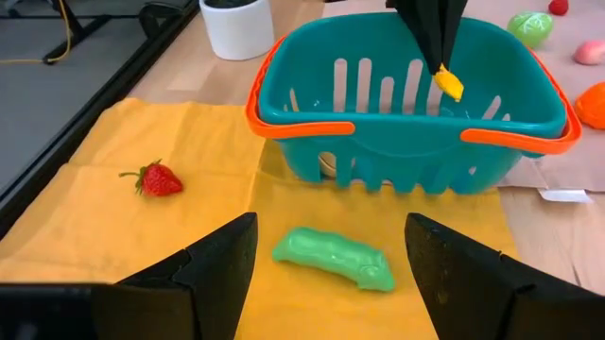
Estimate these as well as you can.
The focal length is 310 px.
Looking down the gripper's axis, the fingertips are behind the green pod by 0.085 meters.
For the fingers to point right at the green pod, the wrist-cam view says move down.
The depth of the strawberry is 0.276 meters.
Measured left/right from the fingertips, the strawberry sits 0.142 meters to the left.
